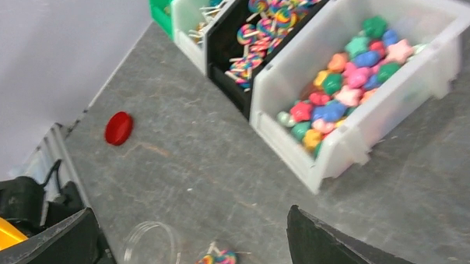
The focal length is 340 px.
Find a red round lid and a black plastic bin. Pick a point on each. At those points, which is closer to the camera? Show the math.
Red round lid: pixel (121, 122), depth ≈ 61.1 cm
Black plastic bin: pixel (224, 48), depth ≈ 44.8 cm
Depths: 44.8 < 61.1
Answer: black plastic bin
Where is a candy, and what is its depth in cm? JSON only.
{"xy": [376, 24], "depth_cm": 33.8}
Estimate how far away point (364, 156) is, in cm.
31.8
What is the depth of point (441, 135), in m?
0.300
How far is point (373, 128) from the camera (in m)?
0.298
